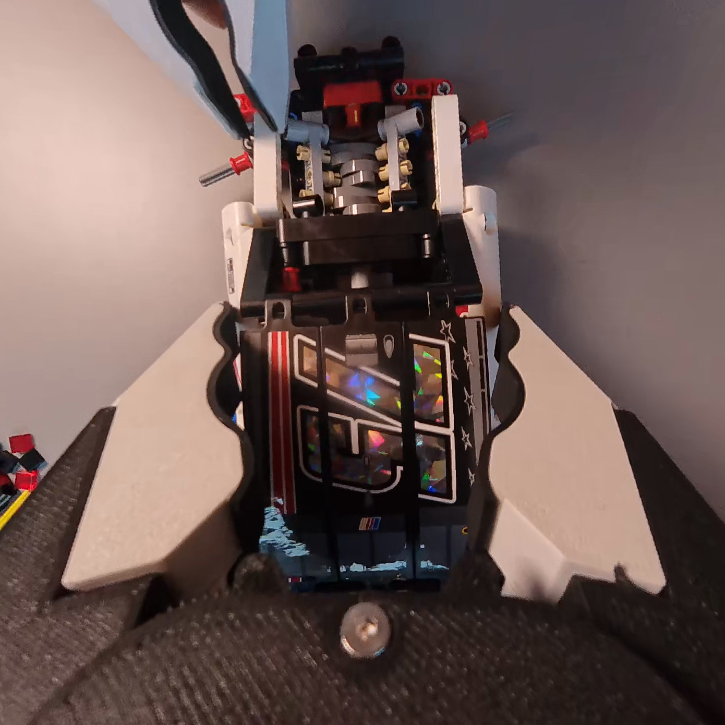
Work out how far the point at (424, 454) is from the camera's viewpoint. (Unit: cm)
about 12.3 centimetres

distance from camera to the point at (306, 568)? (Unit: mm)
about 135 millimetres

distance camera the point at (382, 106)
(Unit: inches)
about 5.9 inches

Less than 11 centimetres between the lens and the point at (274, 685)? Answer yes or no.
yes

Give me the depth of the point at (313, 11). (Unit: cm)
about 17.9 centimetres

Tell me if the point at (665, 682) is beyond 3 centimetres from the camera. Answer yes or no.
yes

